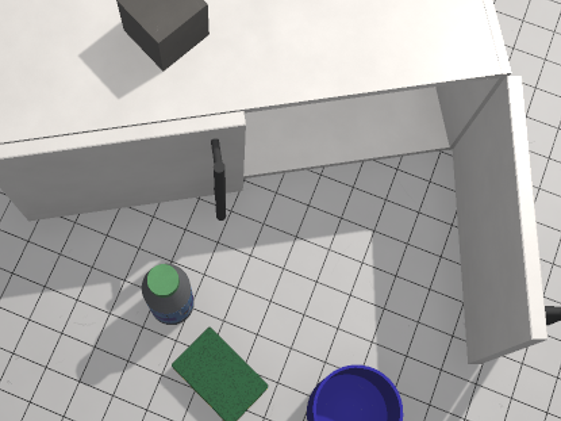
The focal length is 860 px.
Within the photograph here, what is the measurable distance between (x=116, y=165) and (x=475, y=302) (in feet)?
1.29

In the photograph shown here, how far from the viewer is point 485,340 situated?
2.835ft

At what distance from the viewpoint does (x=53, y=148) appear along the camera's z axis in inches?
29.82

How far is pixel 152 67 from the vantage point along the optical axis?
78.4 centimetres

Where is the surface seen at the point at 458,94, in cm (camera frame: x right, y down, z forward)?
(19.1, -12.5, 93.0)

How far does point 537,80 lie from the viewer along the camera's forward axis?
3.372ft

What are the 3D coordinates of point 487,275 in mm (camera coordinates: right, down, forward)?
(204, 64, 860)

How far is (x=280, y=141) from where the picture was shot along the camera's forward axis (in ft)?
3.21

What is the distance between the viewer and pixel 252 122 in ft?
3.23

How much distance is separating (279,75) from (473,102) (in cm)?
22.2

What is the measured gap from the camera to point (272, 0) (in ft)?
2.65

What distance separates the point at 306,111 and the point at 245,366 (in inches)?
11.83

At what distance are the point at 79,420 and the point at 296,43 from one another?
44.8cm

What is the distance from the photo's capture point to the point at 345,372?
2.942ft

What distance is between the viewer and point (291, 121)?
3.239 ft

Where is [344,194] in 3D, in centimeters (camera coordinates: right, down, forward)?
(7.2, -1.8, 97.6)
